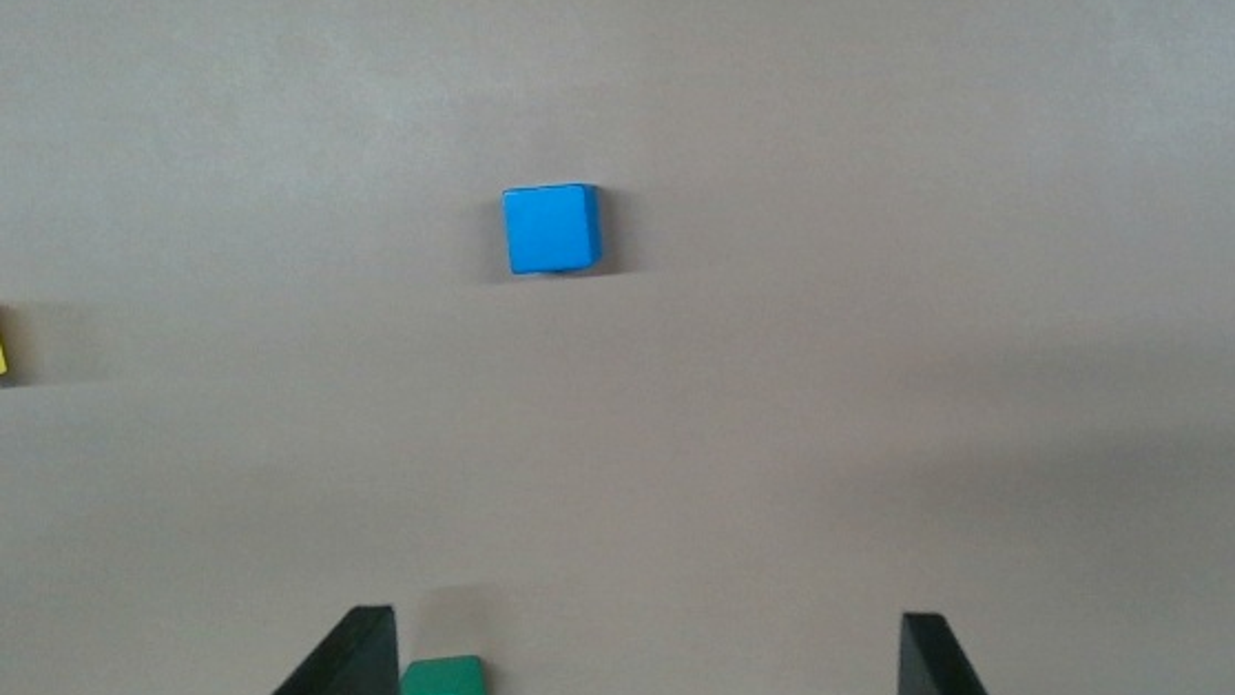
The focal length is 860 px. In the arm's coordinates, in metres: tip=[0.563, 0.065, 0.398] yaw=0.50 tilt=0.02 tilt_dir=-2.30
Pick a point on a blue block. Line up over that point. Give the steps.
Blue block: at (554, 220)
Spot straight below the gripper: (703, 338)
Gap right in the picture: about -0.084 m
Gap up in the picture: about 0.079 m
Picture right, in the arm's axes = (cos(yaw), sin(yaw)) = (cos(0.50), sin(0.50)) = (0.878, 0.479)
Picture up, in the arm's axes = (-sin(yaw), cos(yaw)) = (-0.479, 0.878)
Move = gap right * picture right + gap up * picture up = -0.084 * (0.878, 0.479) + 0.079 * (-0.479, 0.878) = (-0.112, 0.029) m
New position = tip + move = (0.563, 0.065) + (-0.112, 0.029) = (0.451, 0.094) m
Length of the move = sqrt((-0.112)^2 + 0.029^2) = 0.116 m
Lined up before moving (within 0.02 m)? 0.116 >= 0.02, so no
